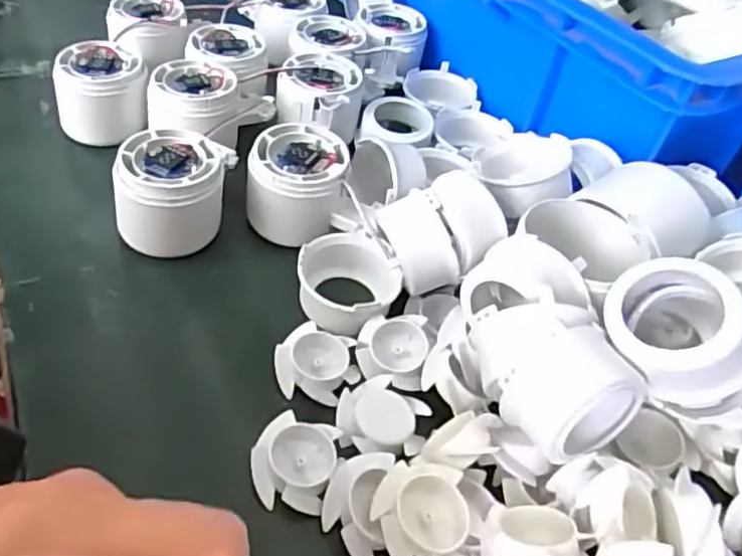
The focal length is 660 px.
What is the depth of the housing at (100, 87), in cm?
44.5
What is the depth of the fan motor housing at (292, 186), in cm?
38.6
